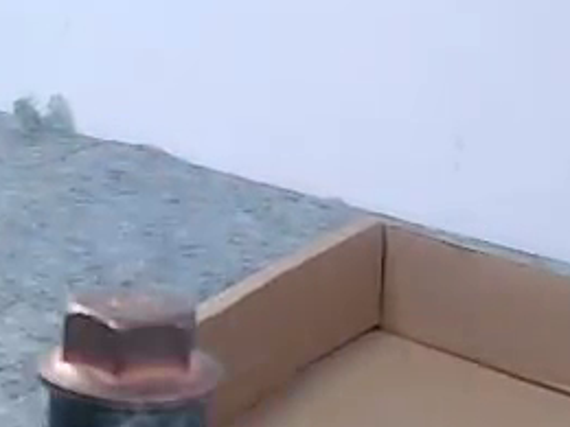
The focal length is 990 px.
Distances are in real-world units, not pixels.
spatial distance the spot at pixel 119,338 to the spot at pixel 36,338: 22.1 centimetres.
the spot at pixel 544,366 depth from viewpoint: 32.1 centimetres.
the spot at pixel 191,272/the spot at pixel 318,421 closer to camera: The spot at pixel 318,421.
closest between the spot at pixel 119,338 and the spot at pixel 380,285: The spot at pixel 119,338.
